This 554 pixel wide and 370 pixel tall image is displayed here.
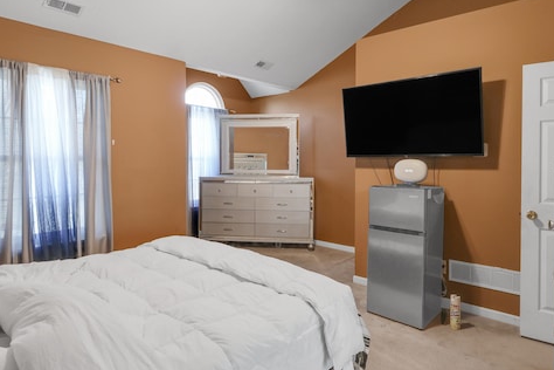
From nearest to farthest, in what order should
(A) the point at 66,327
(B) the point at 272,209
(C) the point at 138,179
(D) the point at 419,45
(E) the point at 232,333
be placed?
1. (A) the point at 66,327
2. (E) the point at 232,333
3. (D) the point at 419,45
4. (C) the point at 138,179
5. (B) the point at 272,209

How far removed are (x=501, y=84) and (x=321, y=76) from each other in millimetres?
2637

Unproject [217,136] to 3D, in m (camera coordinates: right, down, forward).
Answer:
(-0.95, -0.78, 5.29)

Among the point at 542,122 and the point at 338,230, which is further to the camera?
the point at 338,230

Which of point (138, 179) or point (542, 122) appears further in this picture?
point (138, 179)

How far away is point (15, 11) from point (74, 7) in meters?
0.45

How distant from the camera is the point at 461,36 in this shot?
9.48ft

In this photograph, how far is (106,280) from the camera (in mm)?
1769

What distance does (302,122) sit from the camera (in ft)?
17.5

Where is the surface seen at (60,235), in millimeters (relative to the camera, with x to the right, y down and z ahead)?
(-2024, 467, 3089)

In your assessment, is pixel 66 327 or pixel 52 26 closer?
pixel 66 327

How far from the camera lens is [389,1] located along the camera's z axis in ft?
12.5

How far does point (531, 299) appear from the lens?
2.59 meters

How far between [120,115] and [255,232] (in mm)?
2442

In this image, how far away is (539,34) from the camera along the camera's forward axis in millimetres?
2574

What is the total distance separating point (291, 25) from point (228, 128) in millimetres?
1909

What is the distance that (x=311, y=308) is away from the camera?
1.57 m

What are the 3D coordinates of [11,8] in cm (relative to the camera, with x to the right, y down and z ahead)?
(-223, -148, 263)

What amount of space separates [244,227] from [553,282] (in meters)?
3.42

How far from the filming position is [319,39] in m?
4.24

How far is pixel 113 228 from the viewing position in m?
3.49

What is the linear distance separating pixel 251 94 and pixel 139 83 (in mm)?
2543

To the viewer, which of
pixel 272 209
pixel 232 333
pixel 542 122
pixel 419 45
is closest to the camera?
pixel 232 333
